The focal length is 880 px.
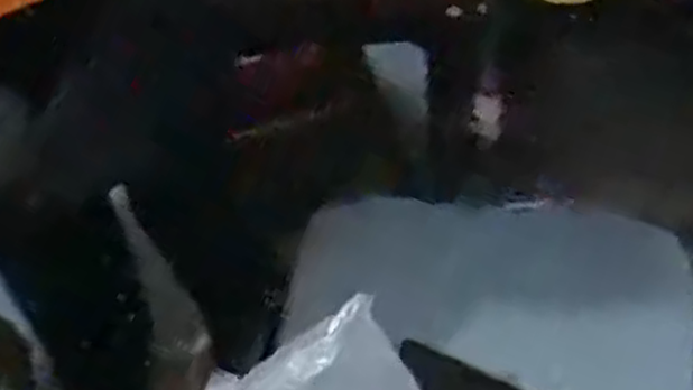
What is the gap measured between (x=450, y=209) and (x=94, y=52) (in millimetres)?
435

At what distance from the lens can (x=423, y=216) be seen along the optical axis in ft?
3.590

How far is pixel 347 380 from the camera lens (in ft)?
2.837

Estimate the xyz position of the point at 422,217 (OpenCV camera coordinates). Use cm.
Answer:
(9.5, 2.9, 109.6)

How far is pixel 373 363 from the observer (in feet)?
2.859

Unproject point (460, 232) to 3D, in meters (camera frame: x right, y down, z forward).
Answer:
(0.139, 0.046, 1.067)

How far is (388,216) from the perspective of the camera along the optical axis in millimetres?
1116

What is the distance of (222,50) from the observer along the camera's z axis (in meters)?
0.992

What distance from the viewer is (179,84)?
992 millimetres

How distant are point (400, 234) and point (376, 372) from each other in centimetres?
27.8

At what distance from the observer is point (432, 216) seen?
1.084 m

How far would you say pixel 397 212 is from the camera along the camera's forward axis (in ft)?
3.614

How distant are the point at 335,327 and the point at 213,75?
341 millimetres

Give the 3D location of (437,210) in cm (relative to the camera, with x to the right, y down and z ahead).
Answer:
(11.2, 1.9, 107.4)

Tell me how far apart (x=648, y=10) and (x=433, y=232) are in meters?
0.377

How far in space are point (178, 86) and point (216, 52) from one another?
0.188 ft

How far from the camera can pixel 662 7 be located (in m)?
0.883

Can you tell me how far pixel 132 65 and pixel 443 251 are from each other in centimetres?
42.2
